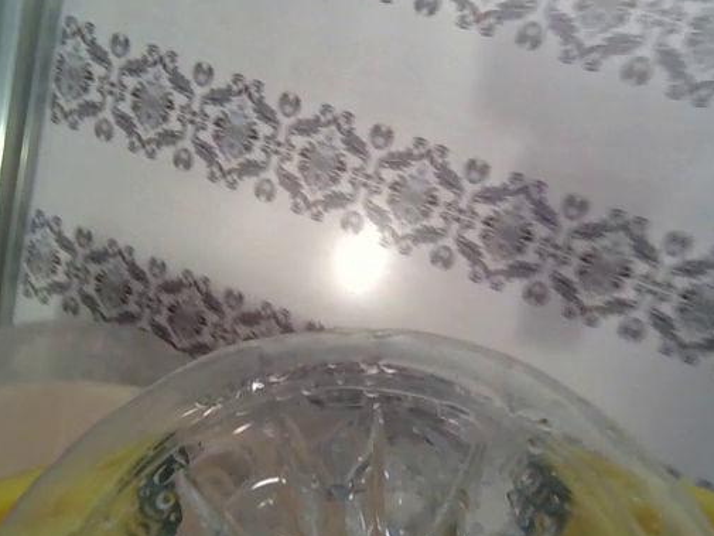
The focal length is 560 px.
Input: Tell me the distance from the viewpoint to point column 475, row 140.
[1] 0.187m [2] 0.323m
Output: 2
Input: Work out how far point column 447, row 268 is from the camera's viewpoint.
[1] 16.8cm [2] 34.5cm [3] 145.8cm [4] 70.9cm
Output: 2
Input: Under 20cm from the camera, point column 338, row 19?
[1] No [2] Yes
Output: 1
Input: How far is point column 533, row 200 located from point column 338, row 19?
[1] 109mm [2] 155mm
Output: 2
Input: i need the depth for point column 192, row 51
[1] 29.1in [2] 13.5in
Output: 2
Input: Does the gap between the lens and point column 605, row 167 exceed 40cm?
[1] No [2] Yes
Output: 1
